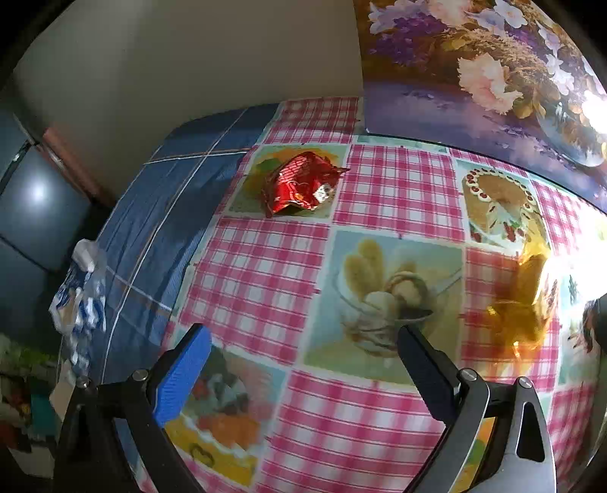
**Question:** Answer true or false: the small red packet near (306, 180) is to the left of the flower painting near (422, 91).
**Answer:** True

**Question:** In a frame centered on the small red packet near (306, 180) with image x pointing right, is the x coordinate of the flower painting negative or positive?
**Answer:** Positive

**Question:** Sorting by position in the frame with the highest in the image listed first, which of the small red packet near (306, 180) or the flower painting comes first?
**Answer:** The flower painting

